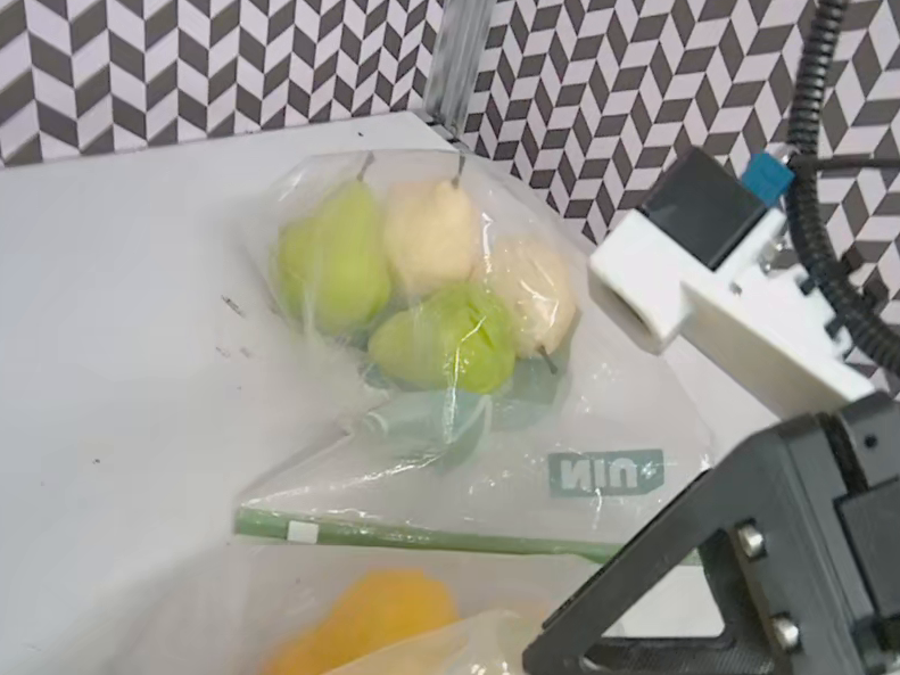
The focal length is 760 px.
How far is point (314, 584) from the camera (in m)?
0.38
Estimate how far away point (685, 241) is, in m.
0.20
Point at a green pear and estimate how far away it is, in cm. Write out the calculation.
Pixel: (331, 258)
Edges: (276, 267), (384, 252)
Apparent size = sqrt((384 - 276)**2 + (267 - 252)**2) = 109 px
Physical size ~ 6.3 cm
Distance = focal length * physical size / apparent size = 760 * 6.3 / 109 = 43.9 cm
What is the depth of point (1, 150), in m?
0.50
